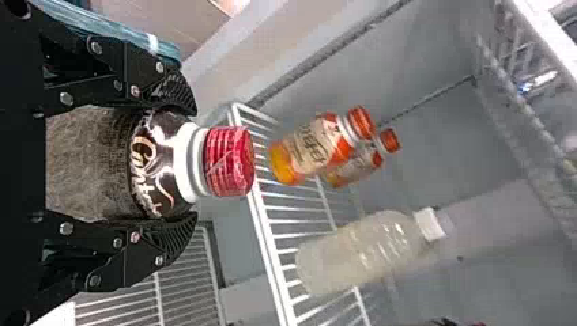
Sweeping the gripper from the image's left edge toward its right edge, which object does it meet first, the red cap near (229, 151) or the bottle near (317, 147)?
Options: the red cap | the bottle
the red cap
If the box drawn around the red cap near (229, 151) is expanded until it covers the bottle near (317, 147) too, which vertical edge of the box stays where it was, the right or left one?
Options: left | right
left
